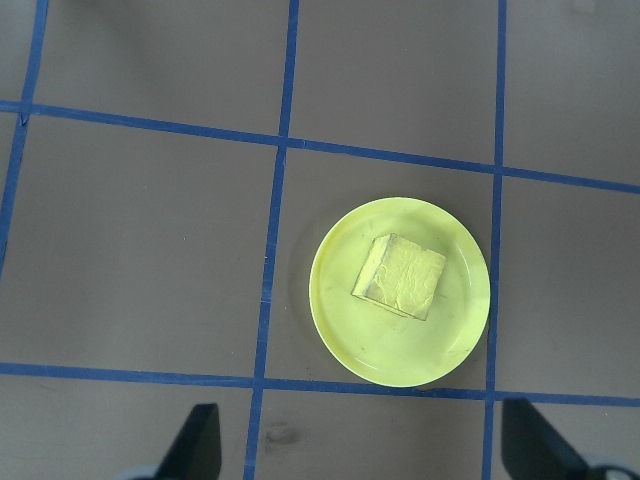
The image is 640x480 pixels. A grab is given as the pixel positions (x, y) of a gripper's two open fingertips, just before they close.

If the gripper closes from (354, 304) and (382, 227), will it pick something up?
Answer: Yes

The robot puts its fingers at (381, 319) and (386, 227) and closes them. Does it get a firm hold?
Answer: Yes

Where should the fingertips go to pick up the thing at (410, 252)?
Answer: [[384, 322], [406, 233]]

